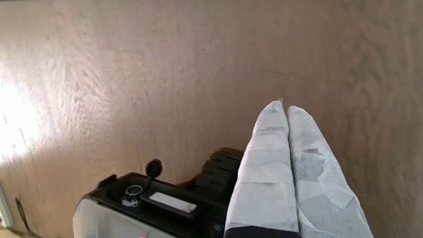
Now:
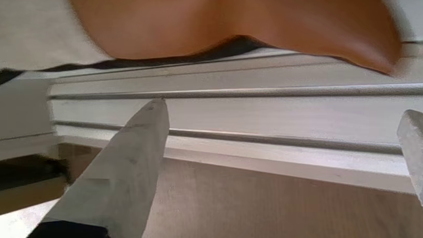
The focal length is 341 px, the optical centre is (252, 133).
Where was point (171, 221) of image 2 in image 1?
[162, 14]
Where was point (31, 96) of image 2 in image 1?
out of view
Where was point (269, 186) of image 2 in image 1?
out of view
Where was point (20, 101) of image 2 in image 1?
out of view
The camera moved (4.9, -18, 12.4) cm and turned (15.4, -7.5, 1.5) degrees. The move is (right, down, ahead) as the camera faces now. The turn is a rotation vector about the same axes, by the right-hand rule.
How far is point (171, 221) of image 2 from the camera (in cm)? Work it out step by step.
In image 1: (162, 14)
Lens distortion: small
Without the rotation = (162, 14) rotated by (-15.4, 7.5, -1.5) degrees = (210, 113)
Parallax in y = 113 - 221 = -108 px
Pixels from centre = 113 - 133 = -20 px
Depth = (focal length * move down - pixels from centre * move ahead) / parallax = (341 * (-18) - (-20) * 12.4) / (-108) = (-6138 - (-248)) / (-108) = -5890 / (-108) = 54.5 cm
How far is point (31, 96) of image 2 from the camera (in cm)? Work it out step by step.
In image 1: out of view, so can't triangulate
Estimated depth ≈ 54.8 cm
